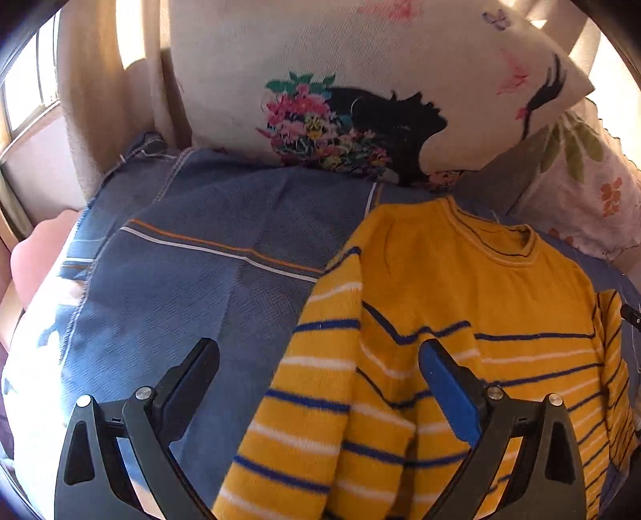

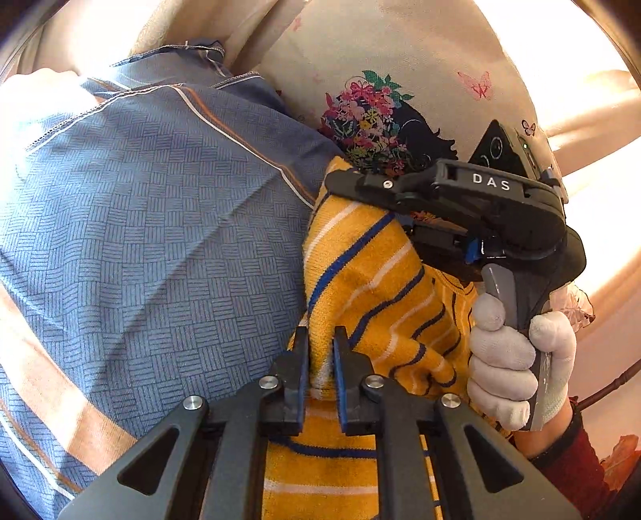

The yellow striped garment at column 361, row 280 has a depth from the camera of 13.0 centimeters.
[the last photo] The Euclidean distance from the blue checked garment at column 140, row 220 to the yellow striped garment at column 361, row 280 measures 12.0 centimeters.
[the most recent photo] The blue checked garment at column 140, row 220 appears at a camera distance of 9.7 centimeters.
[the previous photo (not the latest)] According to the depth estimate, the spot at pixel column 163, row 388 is 6.6 centimeters from the camera.
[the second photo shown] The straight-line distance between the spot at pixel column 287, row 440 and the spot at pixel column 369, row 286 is 8.9 centimeters.
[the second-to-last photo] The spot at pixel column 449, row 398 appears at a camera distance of 7.5 centimeters.
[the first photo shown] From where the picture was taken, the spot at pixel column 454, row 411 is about 6.9 centimeters away.
